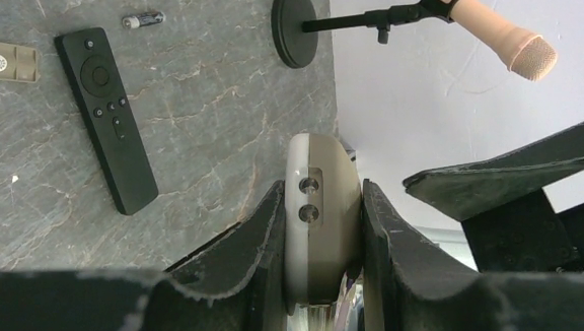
nearer the camera, the surface at (327, 202) or the surface at (116, 80):
the surface at (327, 202)
range to the surface at (31, 254):
32.3 centimetres
the surface at (56, 163) z-depth:
33.3 centimetres
the surface at (234, 196) to the surface at (567, 237) depth separation:
31.3 centimetres
estimated 3D distance, the surface at (116, 80) to the surface at (327, 202):
29.4 centimetres
